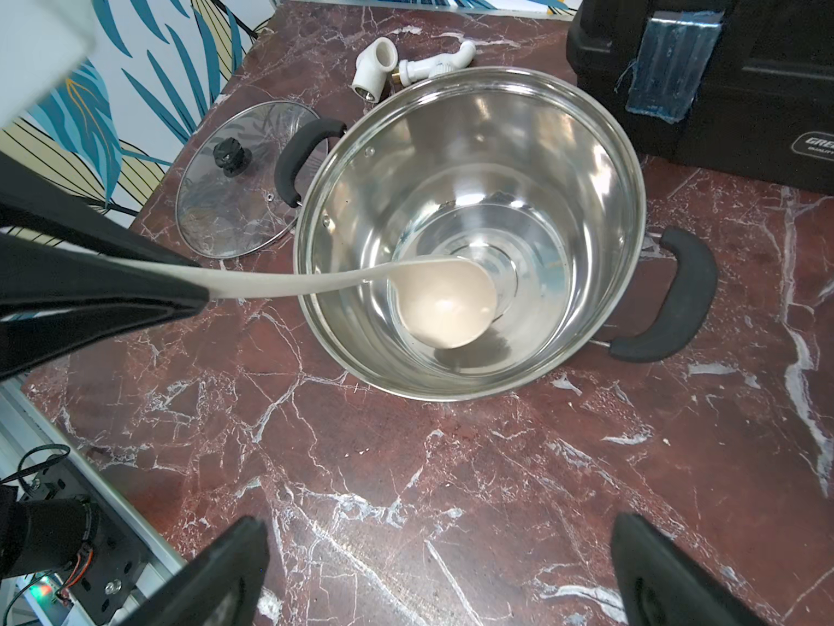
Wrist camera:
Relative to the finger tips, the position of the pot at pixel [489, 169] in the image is higher.
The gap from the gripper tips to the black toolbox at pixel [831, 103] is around 0.357 meters.
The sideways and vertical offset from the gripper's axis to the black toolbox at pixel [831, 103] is 0.263 meters right and 0.100 meters up.
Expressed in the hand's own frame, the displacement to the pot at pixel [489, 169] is 0.050 meters right, 0.052 meters up and 0.318 meters forward.
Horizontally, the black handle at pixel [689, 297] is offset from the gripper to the right.
